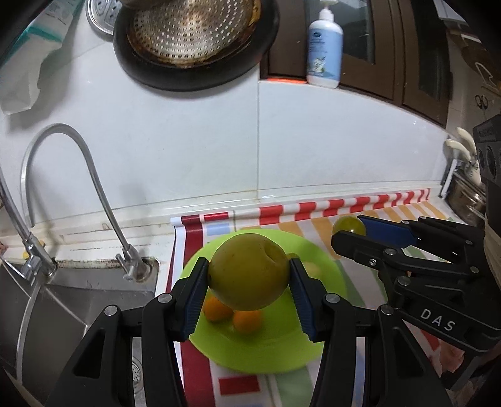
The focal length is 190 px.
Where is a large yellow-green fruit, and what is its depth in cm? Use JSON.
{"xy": [249, 267], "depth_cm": 9.6}
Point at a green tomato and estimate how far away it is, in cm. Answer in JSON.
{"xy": [350, 224], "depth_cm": 12.8}
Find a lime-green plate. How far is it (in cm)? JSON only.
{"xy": [281, 347], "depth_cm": 17.1}
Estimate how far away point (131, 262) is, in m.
0.246
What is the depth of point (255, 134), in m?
0.276
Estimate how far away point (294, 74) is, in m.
0.280
